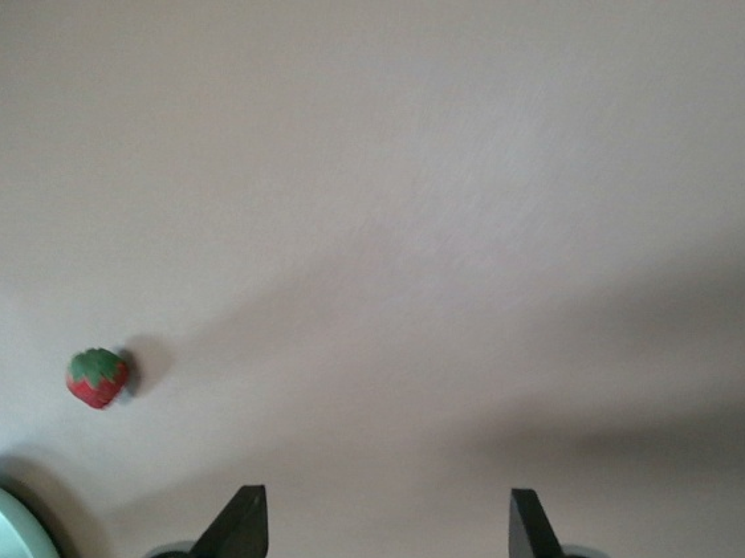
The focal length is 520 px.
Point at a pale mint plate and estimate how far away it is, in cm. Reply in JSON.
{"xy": [28, 553], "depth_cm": 38.4}
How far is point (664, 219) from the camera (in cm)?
21.0
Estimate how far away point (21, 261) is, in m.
0.372
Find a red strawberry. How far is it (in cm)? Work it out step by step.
Location: (98, 374)
Edges: (72, 358), (119, 392)
Apparent size = sqrt((119 - 72)**2 + (392 - 358)**2) = 58 px
Physical size ~ 3.7 cm
Distance = focal length * physical size / apparent size = 520 * 3.7 / 58 = 33.2 cm
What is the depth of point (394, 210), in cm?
25.5
